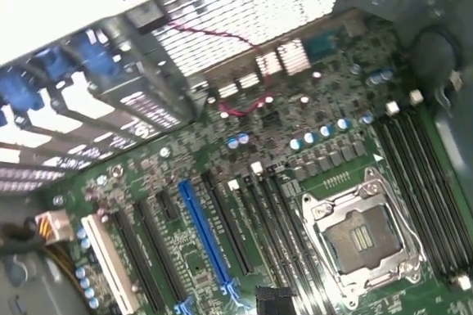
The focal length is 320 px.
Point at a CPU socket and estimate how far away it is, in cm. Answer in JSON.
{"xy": [361, 233], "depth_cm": 26.3}
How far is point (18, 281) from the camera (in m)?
0.22
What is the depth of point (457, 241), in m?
0.26
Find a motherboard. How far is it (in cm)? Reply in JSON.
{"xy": [322, 194], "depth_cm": 26.6}
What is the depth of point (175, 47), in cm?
18.6
